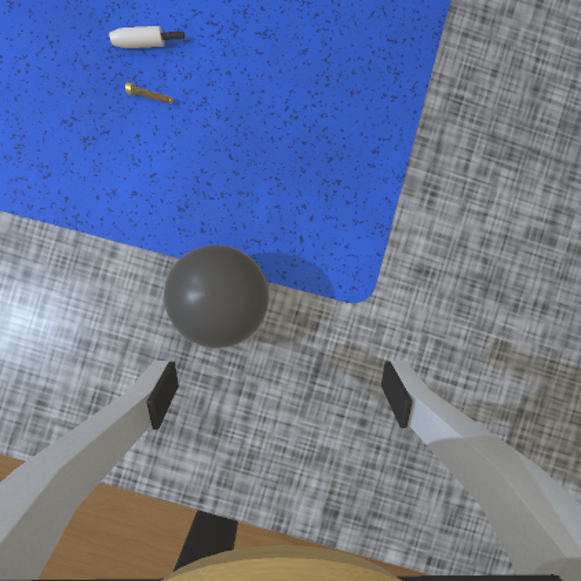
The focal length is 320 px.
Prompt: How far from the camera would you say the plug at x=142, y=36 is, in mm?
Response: 212

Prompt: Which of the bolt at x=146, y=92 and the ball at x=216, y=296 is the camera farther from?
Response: bolt

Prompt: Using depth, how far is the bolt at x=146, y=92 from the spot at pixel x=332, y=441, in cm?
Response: 25.0

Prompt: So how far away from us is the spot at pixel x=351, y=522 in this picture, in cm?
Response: 20.0

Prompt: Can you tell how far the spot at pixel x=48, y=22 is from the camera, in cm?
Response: 21.9

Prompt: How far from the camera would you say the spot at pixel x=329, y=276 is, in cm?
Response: 21.3

